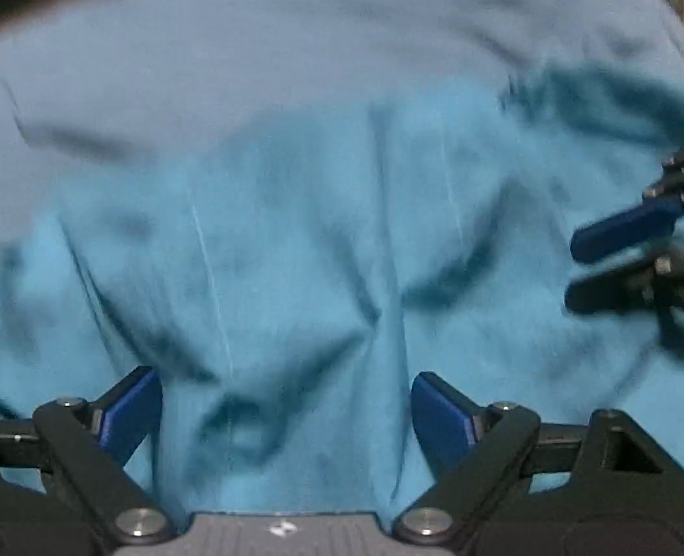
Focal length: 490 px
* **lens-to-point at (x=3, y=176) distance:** 35.3cm
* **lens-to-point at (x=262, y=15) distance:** 59.4cm
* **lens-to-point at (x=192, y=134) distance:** 40.5cm
